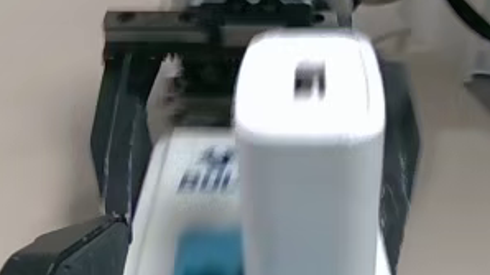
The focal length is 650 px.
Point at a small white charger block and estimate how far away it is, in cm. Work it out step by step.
Pixel: (308, 186)
Edge pixels: (239, 190), (380, 190)
Apparent span = 380 - 239 = 141 px
True span ~ 2.5 cm
Depth = focal length * true span / apparent span = 650 * 2.5 / 141 = 11.5 cm
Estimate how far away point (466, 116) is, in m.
0.280
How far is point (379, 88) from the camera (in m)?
0.116
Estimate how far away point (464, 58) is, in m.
0.332
